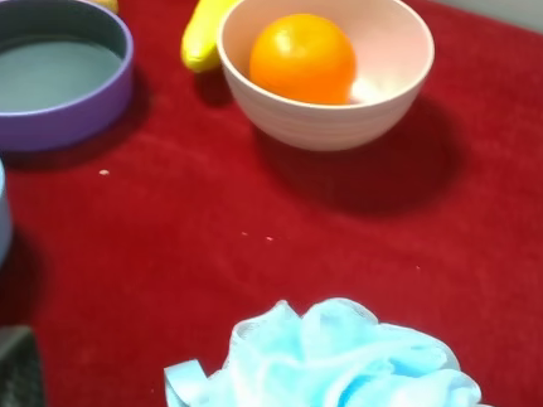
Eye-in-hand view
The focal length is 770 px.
Which one is farther, camera-wise: the orange at (302, 57) or the pink bowl at (392, 66)?
the pink bowl

Along the viewing direction, how far away is the spot at pixel (383, 0)?
57.9 cm

The spot at pixel (500, 313) nearer to the lens than the spot at pixel (519, 17)? (yes/no)
yes

